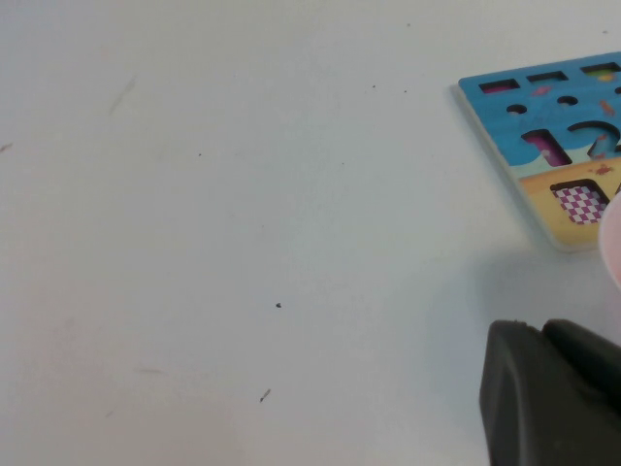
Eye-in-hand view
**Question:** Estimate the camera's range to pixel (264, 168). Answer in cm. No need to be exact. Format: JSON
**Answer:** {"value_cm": 37}

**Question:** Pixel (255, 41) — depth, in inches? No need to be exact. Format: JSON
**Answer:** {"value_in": 20}

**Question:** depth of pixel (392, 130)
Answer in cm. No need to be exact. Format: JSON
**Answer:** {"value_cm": 38}

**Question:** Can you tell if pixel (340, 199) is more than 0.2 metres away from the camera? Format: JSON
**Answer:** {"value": true}

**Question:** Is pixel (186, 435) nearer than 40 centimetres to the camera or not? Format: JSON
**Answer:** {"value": true}

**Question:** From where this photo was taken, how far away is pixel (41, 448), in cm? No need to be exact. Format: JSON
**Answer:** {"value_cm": 24}

